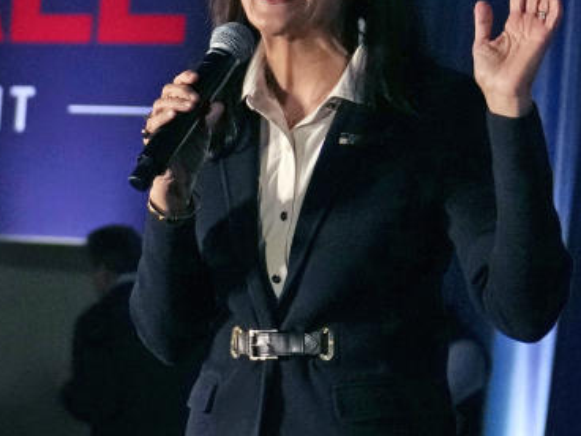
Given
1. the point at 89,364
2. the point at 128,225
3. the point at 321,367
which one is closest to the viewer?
the point at 321,367

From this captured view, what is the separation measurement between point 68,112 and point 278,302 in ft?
13.6

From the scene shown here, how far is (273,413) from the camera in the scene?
5.45 feet

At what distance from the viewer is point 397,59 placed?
68.8 inches

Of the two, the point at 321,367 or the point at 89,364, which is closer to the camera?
the point at 321,367

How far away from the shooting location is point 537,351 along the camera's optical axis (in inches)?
197

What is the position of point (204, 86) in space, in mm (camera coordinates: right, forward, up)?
(-85, 1717, 130)

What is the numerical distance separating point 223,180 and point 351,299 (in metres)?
0.19

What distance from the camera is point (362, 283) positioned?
5.48ft

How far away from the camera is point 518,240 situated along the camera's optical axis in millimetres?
1592

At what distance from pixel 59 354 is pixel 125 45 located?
11.2ft

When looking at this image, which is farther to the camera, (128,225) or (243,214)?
(128,225)

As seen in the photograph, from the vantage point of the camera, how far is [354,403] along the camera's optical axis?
1.63 m

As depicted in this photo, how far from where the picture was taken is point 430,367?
1706 mm

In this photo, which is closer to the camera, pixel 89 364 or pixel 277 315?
pixel 277 315

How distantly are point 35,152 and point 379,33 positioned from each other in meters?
4.13

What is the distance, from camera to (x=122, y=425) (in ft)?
15.7

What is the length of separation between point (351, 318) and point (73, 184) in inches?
163

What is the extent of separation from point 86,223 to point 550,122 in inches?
61.5

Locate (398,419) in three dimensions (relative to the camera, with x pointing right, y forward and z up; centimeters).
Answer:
(10, 164, -19)

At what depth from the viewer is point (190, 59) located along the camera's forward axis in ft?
18.5

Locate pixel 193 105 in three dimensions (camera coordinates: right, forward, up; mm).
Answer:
(-92, 1657, 107)

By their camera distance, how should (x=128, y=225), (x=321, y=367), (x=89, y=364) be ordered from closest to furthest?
(x=321, y=367), (x=89, y=364), (x=128, y=225)
